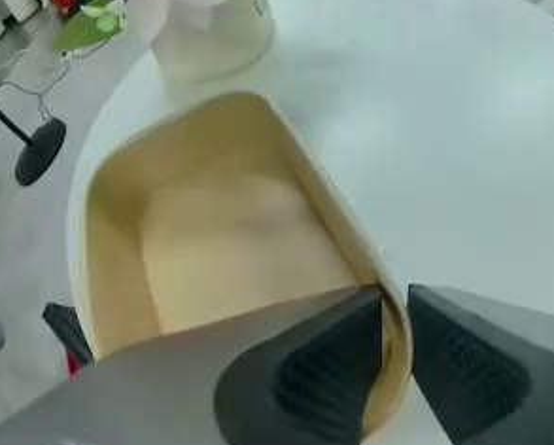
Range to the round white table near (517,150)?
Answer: Approximately 6.5 inches.
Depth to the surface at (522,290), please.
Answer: Approximately 5.8 inches.
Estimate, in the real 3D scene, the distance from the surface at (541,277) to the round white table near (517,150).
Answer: Approximately 4.0 inches.
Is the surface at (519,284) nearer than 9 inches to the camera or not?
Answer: Yes.
